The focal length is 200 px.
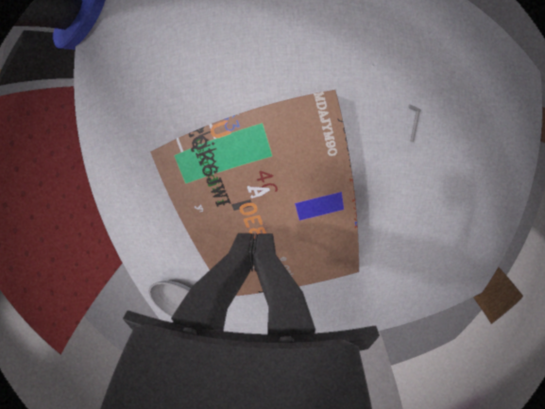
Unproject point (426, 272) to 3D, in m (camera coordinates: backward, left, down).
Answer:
(-0.214, -0.223, 0.098)

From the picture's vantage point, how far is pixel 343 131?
0.415 feet

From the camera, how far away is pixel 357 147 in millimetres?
150

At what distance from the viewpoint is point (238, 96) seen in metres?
0.136

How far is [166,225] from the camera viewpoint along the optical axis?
0.189m

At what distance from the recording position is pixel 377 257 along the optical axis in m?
0.200

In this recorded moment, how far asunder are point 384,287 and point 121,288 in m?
2.558

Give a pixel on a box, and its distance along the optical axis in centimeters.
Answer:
[269,186], 14.6 centimeters

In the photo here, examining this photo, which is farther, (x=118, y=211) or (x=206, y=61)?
(x=118, y=211)

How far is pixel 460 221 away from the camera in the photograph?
0.581 feet

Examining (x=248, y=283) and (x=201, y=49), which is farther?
(x=248, y=283)

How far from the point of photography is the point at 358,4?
0.304ft

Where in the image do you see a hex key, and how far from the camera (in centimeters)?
(416, 121), 13.2 centimeters

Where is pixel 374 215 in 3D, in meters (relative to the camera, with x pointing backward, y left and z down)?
(-0.177, -0.100, 0.011)

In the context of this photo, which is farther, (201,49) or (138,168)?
(138,168)

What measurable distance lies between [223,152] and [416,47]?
0.644 ft

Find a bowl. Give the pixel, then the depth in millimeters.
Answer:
(167,295), 236 millimeters

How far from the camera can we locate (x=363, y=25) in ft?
0.337

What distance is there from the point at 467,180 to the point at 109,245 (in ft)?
2.627

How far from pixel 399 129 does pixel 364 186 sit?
0.203ft
